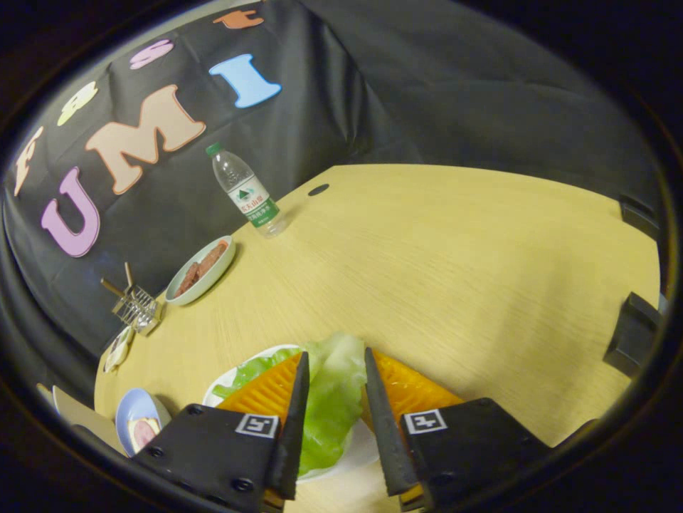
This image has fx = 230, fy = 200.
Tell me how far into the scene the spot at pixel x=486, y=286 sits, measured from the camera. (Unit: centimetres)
16.3 cm
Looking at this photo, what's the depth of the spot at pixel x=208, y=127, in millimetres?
554 mm
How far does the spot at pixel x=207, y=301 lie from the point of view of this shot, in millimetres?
349 mm
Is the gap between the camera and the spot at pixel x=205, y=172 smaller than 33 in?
yes
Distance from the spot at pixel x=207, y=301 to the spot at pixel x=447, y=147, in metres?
0.889 m
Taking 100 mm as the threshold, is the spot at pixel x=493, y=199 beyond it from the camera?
yes
